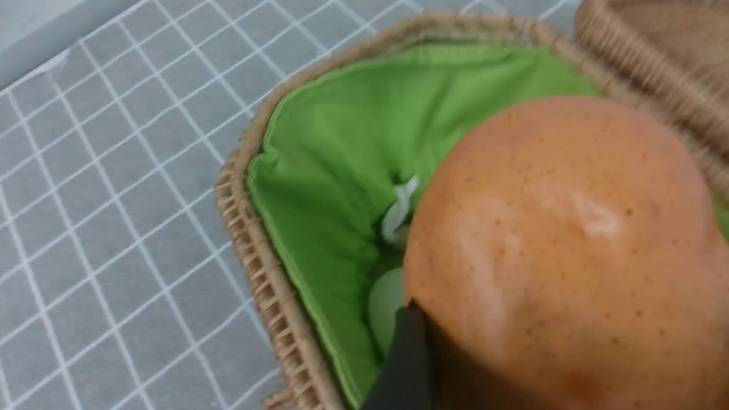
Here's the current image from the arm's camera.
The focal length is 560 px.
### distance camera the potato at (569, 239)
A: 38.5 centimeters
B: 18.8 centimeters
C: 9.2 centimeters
C

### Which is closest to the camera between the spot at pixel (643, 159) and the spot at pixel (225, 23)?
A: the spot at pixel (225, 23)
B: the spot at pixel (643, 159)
B

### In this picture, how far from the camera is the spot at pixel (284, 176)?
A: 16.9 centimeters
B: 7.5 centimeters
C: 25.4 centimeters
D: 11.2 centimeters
C

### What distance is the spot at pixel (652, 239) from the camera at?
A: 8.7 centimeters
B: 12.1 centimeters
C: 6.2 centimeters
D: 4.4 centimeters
A

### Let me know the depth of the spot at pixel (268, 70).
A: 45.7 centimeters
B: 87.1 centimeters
A

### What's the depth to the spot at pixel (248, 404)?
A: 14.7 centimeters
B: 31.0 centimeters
B

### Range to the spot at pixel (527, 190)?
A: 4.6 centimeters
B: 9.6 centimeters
B

